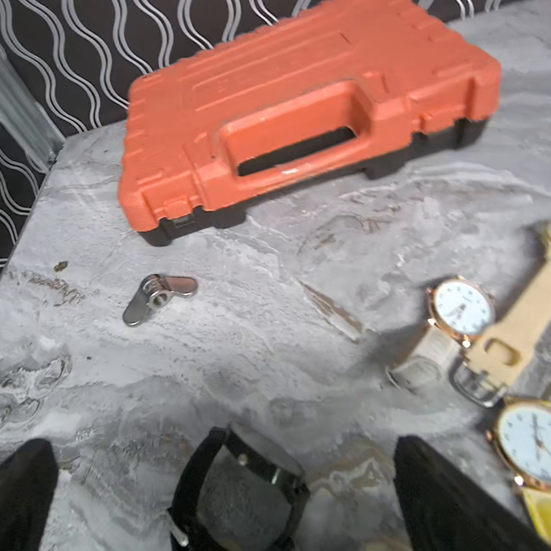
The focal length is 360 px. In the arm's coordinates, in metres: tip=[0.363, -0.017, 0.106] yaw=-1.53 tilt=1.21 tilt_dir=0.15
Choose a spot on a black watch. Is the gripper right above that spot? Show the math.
Black watch: at (235, 513)
Going straight down, the gripper lands at: (287, 517)
Error right in the picture ≈ -0.026 m
Error up in the picture ≈ 0.003 m
Picture right, in the arm's axes = (cos(yaw), sin(yaw)) = (cos(-1.53), sin(-1.53)) = (0.041, -0.999)
Picture up, in the arm's axes = (-sin(yaw), cos(yaw)) = (0.999, 0.041)
Move = error right * picture right + error up * picture up = -0.026 * (0.041, -0.999) + 0.003 * (0.999, 0.041) = (0.002, 0.026) m
Goal = tip + move = (0.363, -0.017) + (0.002, 0.026) = (0.365, 0.009) m
Length of the move = sqrt(0.002^2 + 0.026^2) = 0.026 m
Lined up (within 0.02 m)? 0.026 >= 0.02, so no
